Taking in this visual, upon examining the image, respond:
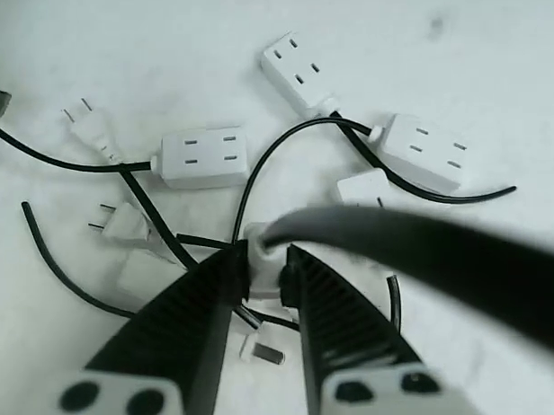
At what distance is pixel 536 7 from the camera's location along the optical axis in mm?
284

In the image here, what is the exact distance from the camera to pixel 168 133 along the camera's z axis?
10.25 inches

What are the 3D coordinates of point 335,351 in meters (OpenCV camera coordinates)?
(0.013, 0.031, 0.090)

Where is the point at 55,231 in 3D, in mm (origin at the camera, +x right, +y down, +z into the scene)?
(-131, 14, 241)

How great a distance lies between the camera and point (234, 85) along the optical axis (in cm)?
26.9

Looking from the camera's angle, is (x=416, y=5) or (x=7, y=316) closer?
(x=7, y=316)

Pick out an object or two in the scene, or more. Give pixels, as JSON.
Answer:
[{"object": "thick grey cable", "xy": [422, 251]}, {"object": "white plug", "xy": [261, 277]}]

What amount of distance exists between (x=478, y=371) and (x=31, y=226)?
25.7 centimetres

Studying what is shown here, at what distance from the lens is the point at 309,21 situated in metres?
0.285

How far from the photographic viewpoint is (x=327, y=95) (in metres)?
0.254

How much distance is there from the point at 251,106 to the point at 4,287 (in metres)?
0.180

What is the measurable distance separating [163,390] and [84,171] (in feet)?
0.678

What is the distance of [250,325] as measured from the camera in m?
0.216

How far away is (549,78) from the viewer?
0.263 meters

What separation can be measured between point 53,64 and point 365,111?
8.69 inches

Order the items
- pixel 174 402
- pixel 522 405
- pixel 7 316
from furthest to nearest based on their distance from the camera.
pixel 7 316 > pixel 522 405 > pixel 174 402

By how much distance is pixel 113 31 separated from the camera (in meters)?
0.293

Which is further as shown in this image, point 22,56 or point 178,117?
point 22,56
